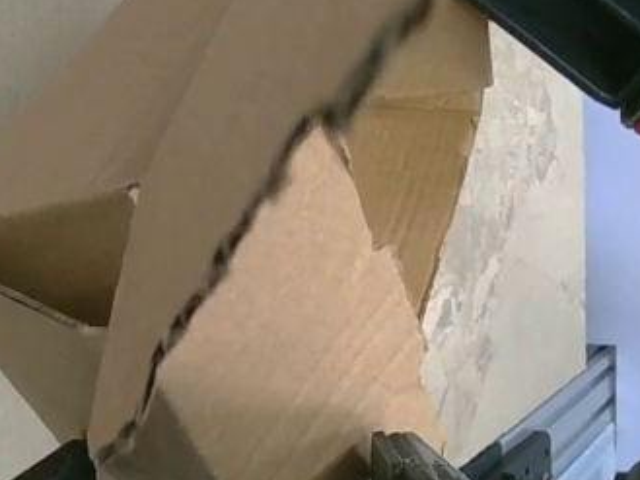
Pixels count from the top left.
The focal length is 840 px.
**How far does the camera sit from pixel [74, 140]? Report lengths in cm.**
13.9

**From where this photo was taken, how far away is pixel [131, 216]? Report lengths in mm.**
119

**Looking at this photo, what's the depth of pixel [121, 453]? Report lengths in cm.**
11.8

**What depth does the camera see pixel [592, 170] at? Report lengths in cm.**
75.4

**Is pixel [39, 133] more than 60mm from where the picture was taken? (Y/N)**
Y

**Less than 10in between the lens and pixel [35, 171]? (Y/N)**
Y

